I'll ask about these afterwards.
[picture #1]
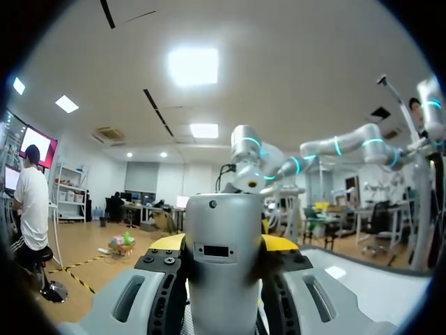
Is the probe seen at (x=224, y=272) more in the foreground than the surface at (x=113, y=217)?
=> yes
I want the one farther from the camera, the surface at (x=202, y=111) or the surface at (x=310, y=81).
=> The surface at (x=202, y=111).
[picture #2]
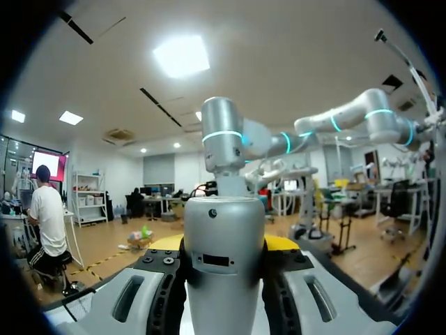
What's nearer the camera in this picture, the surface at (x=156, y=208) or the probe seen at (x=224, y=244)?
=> The probe seen at (x=224, y=244) is closest.
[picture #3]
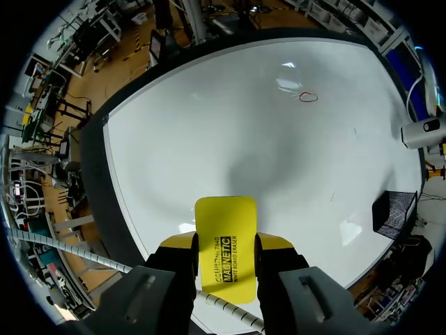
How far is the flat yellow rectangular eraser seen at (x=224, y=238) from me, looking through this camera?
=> The flat yellow rectangular eraser seen at (x=224, y=238) sits about 0.3 feet away.
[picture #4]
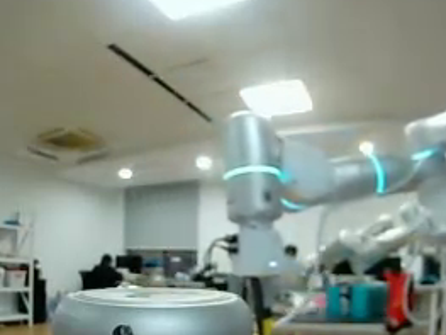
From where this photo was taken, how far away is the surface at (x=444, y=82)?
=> Maybe 9.7 feet.
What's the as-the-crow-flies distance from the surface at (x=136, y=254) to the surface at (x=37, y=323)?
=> Estimated: 6.6 feet.
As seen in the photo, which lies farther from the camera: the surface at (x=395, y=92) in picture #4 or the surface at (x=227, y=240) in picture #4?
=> The surface at (x=395, y=92) in picture #4, by depth.
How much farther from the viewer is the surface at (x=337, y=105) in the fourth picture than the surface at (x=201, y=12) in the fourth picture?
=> Roughly 4.4 feet.
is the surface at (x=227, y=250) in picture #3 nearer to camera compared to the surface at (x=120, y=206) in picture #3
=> yes
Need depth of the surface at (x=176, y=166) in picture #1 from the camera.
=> 16.4 feet, roughly.
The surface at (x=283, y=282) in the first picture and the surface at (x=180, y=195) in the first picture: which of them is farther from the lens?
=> The surface at (x=180, y=195) in the first picture is farther.
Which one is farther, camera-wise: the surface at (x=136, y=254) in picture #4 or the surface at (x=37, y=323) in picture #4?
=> That's the surface at (x=136, y=254) in picture #4.
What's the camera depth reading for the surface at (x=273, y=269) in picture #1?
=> Maybe 0.2 feet.
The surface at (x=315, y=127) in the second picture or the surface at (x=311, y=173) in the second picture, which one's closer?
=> Closer: the surface at (x=315, y=127) in the second picture
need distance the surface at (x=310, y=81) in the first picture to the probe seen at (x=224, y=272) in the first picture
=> Best guess: 7.9 feet.
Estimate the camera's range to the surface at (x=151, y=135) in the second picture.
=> 12.2 feet from the camera.
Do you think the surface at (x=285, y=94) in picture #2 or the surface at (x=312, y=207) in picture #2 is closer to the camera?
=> It looks like the surface at (x=312, y=207) in picture #2 is nearer.
